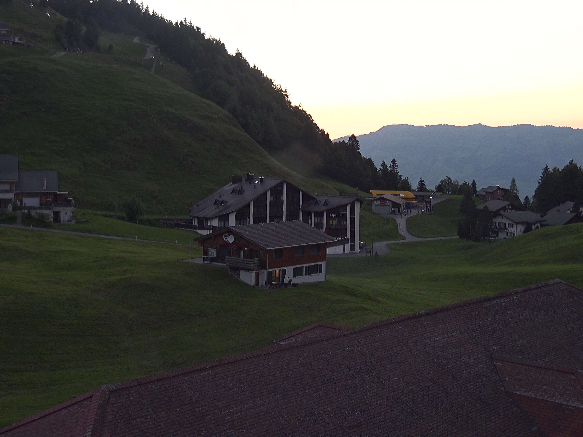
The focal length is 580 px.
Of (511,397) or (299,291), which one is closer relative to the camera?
(511,397)

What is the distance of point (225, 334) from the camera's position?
128 ft

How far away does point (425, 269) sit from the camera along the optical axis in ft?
253

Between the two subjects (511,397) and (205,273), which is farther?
(205,273)

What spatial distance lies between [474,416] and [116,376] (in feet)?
69.2

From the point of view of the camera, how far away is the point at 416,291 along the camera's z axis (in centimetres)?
5717

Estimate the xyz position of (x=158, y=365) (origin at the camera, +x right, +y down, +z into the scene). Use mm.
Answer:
(-7715, 8544, 33805)

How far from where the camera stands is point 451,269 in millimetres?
72058

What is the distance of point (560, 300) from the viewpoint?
944 inches

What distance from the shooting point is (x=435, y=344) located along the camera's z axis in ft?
62.9

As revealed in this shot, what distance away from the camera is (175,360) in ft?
114

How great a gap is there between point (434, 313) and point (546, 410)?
16.1 feet

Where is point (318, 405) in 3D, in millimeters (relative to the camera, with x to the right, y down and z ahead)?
(738, 5053, 15560)

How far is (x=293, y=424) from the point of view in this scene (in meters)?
14.8

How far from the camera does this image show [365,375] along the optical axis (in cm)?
1702

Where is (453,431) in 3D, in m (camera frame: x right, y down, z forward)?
(4.56, 6.01, 16.13)

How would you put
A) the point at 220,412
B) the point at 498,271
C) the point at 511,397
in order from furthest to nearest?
the point at 498,271 → the point at 511,397 → the point at 220,412

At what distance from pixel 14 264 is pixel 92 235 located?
19.2 meters

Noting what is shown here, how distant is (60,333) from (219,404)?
25.4 metres

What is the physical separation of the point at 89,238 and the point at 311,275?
29.1m

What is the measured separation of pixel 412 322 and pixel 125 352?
71.8 ft

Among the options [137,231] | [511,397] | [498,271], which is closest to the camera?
[511,397]

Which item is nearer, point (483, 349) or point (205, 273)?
point (483, 349)
